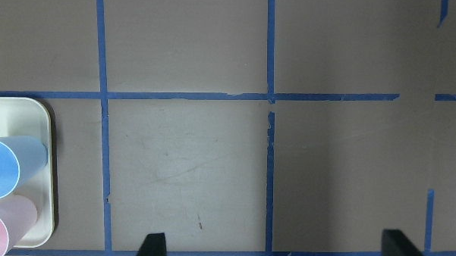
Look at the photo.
From the tips of the fingers, how far is it to the IKEA cup at (23, 152) (meters)? No need to be exact. Digits only. 0.42
